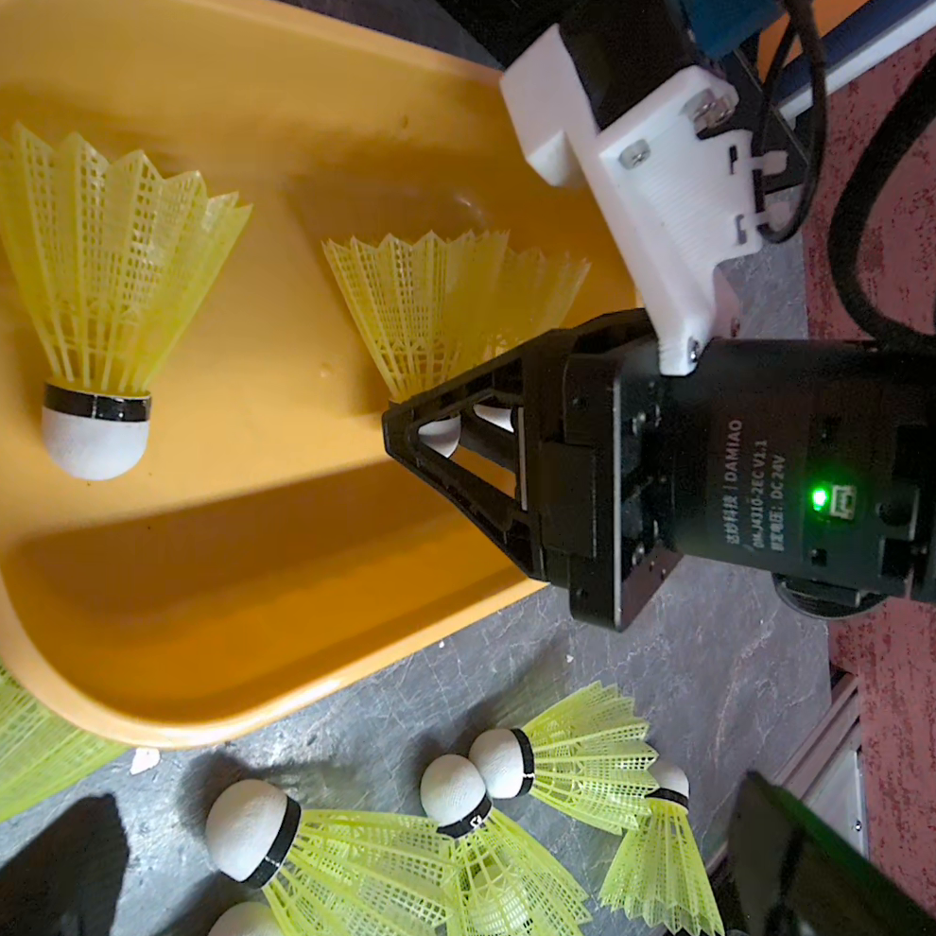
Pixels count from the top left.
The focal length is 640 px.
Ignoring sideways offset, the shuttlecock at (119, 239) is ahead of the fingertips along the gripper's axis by 9.3 centimetres.
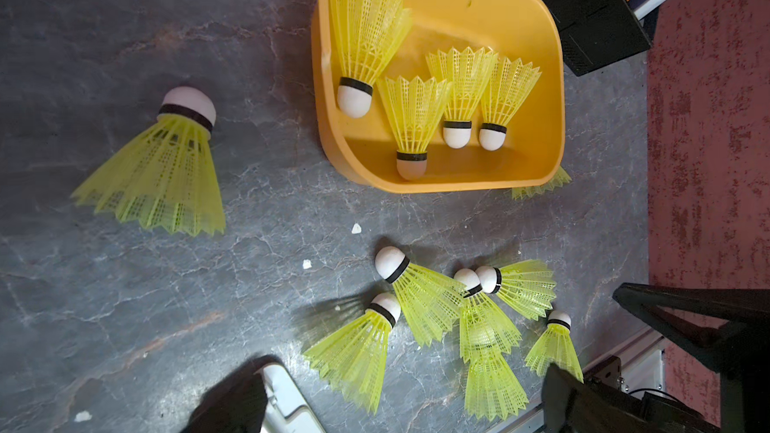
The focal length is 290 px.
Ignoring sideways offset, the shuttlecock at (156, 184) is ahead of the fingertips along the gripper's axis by 6.9 centimetres.
